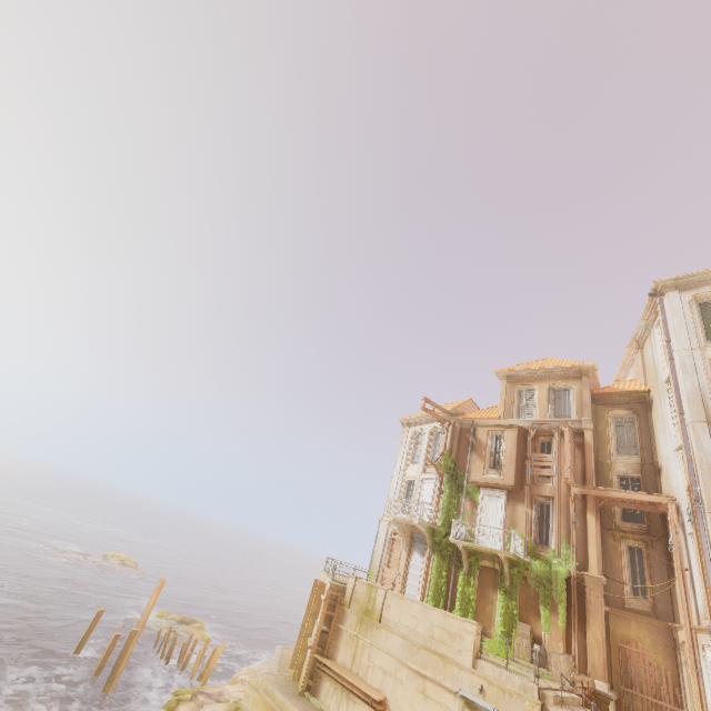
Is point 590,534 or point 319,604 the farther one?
point 319,604

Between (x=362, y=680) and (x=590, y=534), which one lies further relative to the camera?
(x=590, y=534)

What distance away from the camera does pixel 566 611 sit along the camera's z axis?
1778cm

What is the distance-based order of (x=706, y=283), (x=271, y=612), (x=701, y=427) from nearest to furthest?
(x=701, y=427), (x=706, y=283), (x=271, y=612)

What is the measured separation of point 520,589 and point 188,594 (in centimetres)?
4814

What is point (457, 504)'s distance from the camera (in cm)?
2364

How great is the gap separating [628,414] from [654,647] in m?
12.0

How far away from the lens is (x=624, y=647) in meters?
17.0

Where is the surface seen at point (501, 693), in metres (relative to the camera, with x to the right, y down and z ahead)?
(5.41, 12.53, 13.17)

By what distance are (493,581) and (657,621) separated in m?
7.22

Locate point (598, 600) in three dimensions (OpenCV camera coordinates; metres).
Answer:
(11.68, 11.79, 17.11)

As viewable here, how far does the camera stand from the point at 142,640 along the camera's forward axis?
28.2 meters

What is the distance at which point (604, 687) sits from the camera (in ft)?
50.8

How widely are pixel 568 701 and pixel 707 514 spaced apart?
8.91 meters

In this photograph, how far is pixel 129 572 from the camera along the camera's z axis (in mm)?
47969

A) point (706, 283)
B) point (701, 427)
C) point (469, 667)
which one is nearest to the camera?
point (469, 667)

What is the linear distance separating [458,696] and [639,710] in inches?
348

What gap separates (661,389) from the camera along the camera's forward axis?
20.0m

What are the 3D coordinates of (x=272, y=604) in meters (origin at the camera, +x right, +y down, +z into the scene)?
(-14.19, 42.75, 60.94)

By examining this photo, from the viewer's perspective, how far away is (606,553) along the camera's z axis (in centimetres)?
1944

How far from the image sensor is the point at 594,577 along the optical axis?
17.5 metres

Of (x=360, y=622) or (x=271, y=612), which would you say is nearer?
(x=360, y=622)

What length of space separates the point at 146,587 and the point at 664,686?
5300 cm
